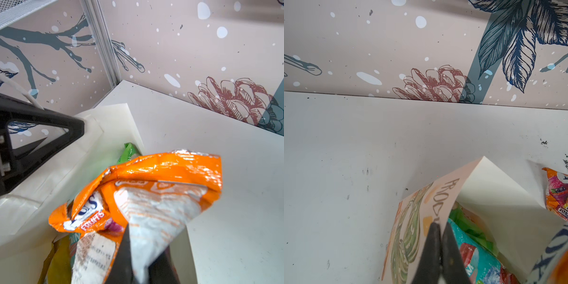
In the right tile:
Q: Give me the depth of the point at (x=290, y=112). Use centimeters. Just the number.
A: 43.1
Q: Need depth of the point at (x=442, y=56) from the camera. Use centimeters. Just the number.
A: 41.3
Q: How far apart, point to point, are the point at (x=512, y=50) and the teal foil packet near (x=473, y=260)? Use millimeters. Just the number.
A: 460
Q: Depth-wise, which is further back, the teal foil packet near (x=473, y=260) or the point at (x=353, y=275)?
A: point at (x=353, y=275)
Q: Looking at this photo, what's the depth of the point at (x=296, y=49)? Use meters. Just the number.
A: 0.384
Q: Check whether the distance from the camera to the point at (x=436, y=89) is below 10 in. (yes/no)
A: no
